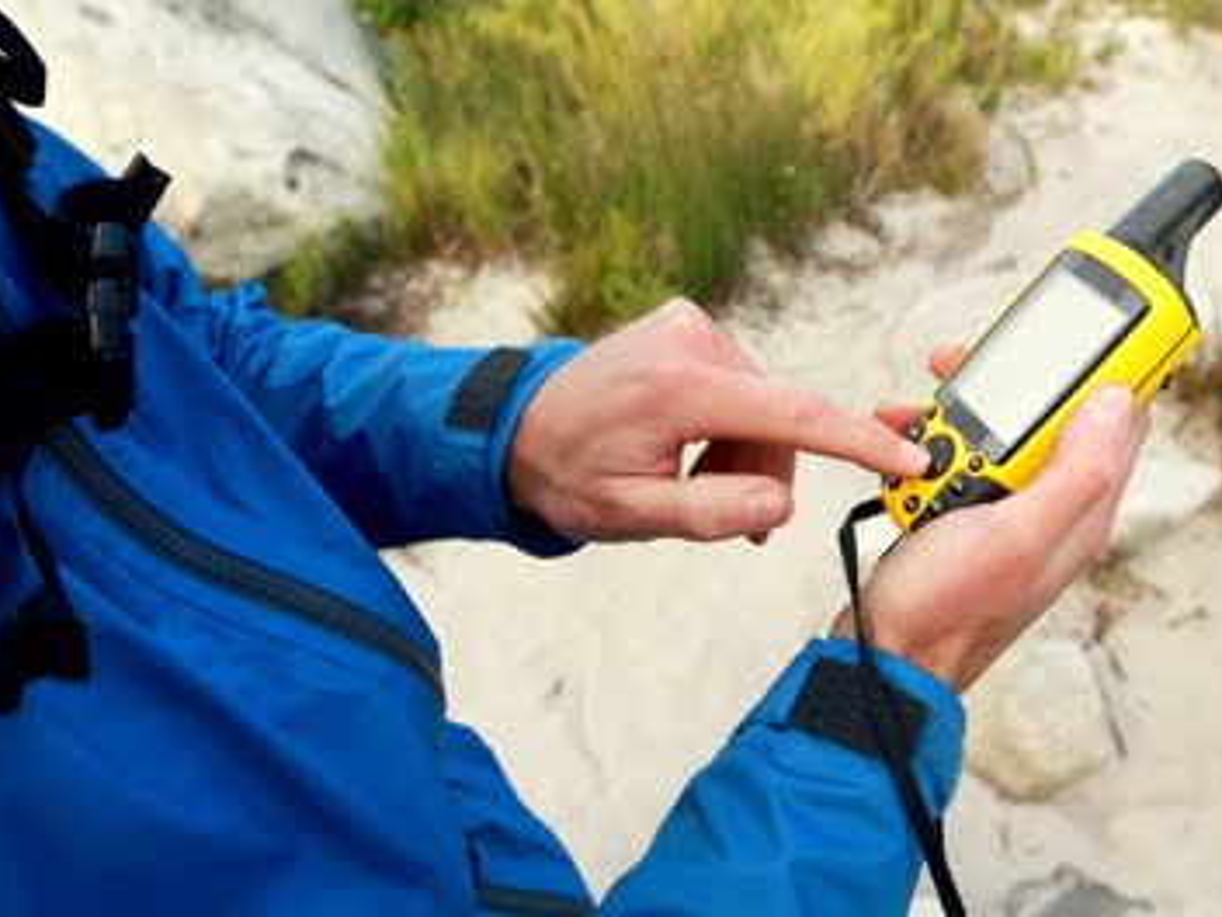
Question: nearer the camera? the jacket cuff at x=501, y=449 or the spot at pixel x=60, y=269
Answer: The closer one is the spot at pixel x=60, y=269.

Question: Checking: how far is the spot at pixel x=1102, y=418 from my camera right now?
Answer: I'd estimate 0.52 m.

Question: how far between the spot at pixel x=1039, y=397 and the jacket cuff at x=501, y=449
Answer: roughly 0.21 m

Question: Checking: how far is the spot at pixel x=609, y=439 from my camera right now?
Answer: Estimated at 0.53 m.

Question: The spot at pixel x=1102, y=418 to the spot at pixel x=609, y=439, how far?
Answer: They're about 0.19 m apart.

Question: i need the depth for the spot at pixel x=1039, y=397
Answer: It's 0.55 m away.

